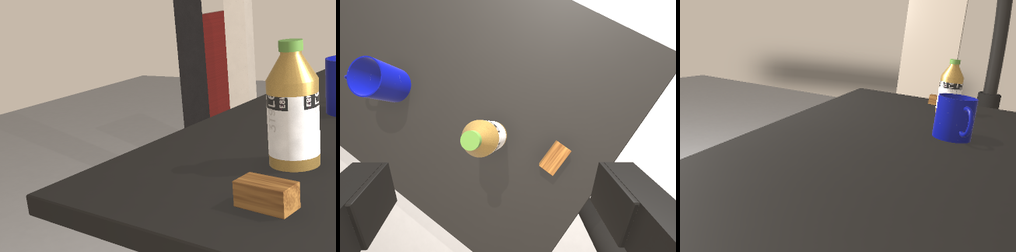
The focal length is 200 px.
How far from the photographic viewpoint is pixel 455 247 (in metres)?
1.377

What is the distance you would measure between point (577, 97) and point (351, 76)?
483 millimetres

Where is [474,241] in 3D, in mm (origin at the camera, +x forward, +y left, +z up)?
(459, 78, -265)

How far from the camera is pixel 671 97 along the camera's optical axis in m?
1.195

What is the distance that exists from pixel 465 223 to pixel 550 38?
1.502 feet

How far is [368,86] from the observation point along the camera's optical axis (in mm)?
452

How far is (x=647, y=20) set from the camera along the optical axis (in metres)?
1.211

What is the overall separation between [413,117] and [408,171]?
134 millimetres

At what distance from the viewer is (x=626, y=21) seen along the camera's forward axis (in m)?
1.226

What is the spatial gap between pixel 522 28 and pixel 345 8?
0.485 meters

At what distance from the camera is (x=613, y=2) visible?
123.6 centimetres

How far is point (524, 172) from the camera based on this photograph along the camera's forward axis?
44.3 cm

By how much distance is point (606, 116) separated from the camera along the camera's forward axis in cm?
42.0

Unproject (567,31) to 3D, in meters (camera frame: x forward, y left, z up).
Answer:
(0.430, -0.129, 0.205)

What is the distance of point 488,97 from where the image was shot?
0.455 m

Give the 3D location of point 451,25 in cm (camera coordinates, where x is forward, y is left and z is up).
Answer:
(46.7, 13.7, 24.1)
